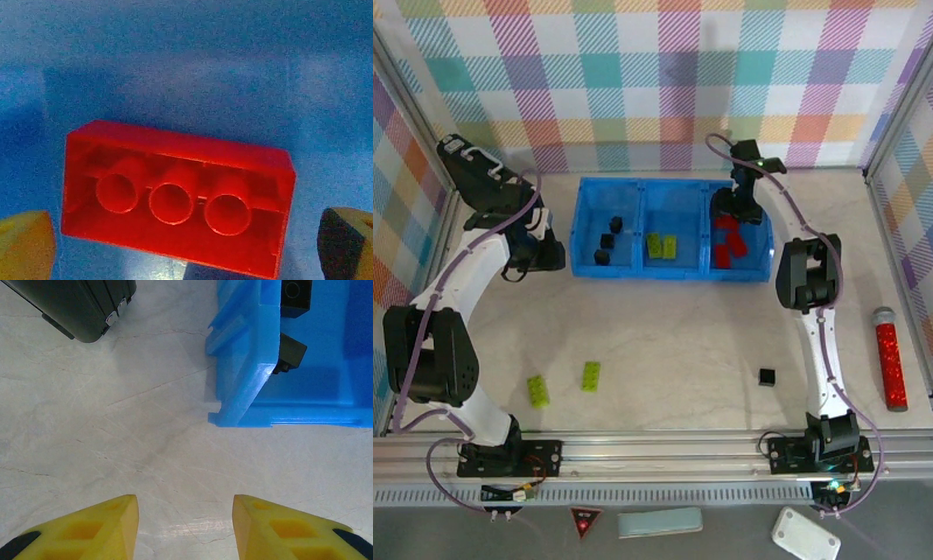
Along the gripper's pointing direction, how far is the fingertip plane from the upside-down red brick at <178, 196>?
=> About 0.017 m
